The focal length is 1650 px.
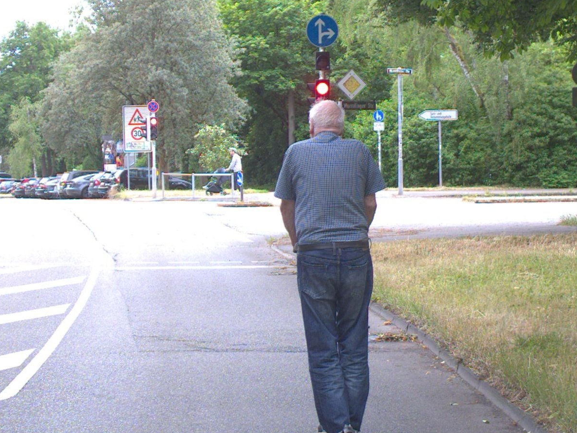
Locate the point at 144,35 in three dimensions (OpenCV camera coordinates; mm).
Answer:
(-6095, -7602, 69965)

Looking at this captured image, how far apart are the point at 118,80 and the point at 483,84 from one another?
16695 mm

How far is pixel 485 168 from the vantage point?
204ft

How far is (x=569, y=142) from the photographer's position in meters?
61.3

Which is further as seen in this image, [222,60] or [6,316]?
[222,60]

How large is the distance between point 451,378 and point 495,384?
105 cm

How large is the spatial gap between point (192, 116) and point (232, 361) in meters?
55.8

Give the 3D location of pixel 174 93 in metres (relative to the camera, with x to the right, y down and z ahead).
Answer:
(-4.80, -5.16, 69.59)

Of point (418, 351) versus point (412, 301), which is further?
point (412, 301)

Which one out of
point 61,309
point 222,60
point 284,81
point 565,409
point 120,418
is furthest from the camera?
point 284,81

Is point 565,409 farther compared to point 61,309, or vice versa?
point 61,309

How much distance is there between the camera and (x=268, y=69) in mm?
79528

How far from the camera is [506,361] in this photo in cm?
1153

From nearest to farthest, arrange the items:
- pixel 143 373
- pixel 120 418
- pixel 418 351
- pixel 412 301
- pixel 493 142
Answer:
pixel 120 418, pixel 143 373, pixel 418 351, pixel 412 301, pixel 493 142

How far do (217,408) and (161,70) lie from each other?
5846 centimetres

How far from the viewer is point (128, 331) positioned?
629 inches

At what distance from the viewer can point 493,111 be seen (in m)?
63.3

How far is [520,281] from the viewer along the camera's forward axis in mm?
17140

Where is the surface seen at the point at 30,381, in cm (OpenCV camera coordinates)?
(-189, 120, 1211)

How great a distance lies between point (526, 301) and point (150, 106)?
5713 centimetres

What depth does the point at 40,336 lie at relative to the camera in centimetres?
1528

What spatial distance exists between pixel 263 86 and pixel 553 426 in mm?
70294

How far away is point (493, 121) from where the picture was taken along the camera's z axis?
206 feet
